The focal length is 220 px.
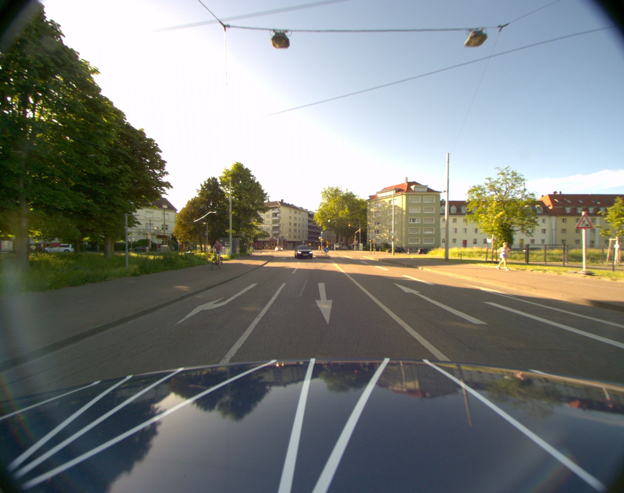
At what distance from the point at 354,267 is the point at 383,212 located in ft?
177

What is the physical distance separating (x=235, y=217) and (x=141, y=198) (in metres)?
13.6

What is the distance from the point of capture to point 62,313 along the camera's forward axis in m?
5.32

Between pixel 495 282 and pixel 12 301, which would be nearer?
pixel 12 301

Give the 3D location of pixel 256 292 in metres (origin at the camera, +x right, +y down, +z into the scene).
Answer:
(-2.17, 1.65, 8.32)

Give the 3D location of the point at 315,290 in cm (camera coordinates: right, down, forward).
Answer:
(9, 173, 903)

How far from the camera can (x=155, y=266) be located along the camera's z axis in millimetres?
12072

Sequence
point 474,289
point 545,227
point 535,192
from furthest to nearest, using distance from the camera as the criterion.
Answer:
1. point 545,227
2. point 535,192
3. point 474,289

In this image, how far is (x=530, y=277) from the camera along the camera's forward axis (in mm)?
11804

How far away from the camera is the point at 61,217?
1328 cm

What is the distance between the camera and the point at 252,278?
38.9 ft

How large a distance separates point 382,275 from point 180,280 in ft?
37.2

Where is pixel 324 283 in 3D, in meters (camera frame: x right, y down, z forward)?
(0.57, 1.70, 10.70)

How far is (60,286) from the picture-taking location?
7405 millimetres

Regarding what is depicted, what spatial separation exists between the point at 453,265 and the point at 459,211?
54230 millimetres

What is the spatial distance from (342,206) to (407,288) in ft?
211

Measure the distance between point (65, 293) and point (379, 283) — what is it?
39.1 feet

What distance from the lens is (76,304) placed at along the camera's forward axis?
20.0 feet

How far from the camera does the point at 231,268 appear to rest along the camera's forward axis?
15.8 m

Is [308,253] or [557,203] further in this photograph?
[557,203]

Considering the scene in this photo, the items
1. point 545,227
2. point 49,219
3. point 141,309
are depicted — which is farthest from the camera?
point 545,227

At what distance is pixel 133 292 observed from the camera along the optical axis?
25.0 feet

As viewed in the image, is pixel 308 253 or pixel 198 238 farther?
pixel 198 238
